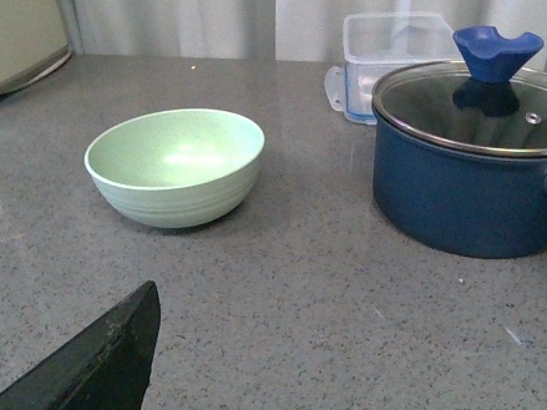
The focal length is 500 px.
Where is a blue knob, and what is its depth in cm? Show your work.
Location: (494, 56)
Opposite edges: (462, 54), (535, 54)
Span in the image = 535 − 462 = 73 px
Real span ≈ 4.8 cm
Distance from the camera = focal length × real span ÷ span in the image = 500 × 4.8 ÷ 73 = 32.9 cm
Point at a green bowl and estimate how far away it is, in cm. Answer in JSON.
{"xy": [176, 168], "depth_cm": 44.3}
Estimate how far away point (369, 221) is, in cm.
40.1
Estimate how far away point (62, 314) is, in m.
0.313
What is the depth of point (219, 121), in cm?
43.9
